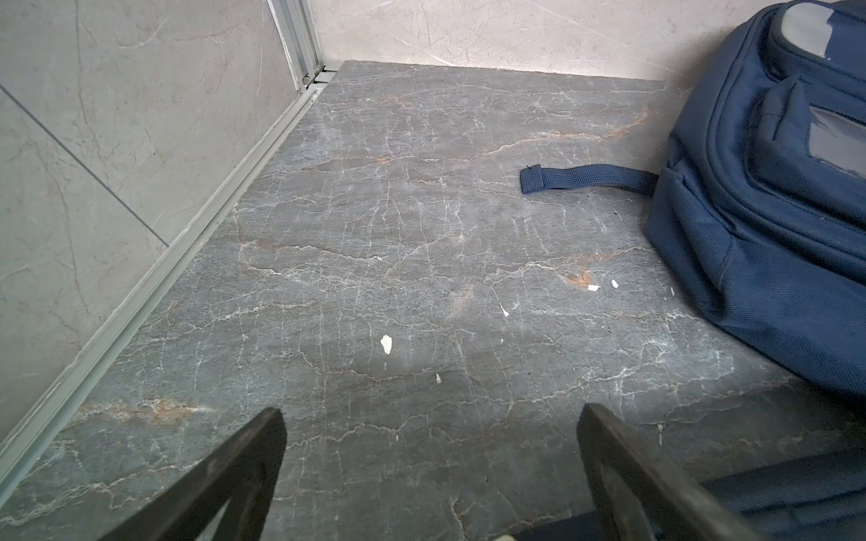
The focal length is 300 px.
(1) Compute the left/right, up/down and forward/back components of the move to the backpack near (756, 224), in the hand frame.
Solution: 6.5in to the right / 1.4in up / 3.3in forward.
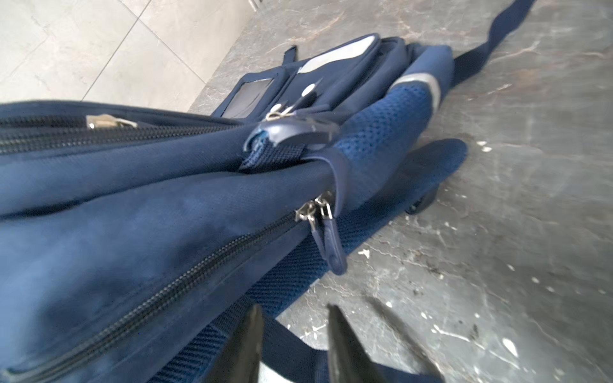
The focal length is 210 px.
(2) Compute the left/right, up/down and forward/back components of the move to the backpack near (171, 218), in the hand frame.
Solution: 1.9in to the left / 1.7in up / 0.2in forward.
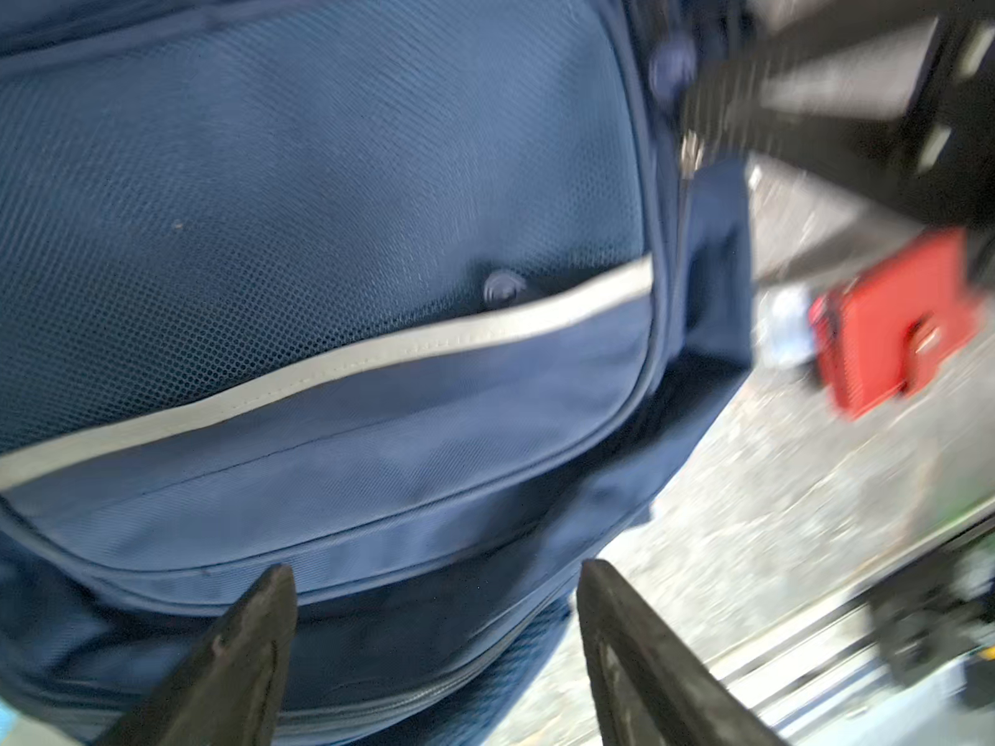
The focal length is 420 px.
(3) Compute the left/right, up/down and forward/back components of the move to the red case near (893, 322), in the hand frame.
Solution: 9.9in to the right / 0.1in up / 5.9in forward.
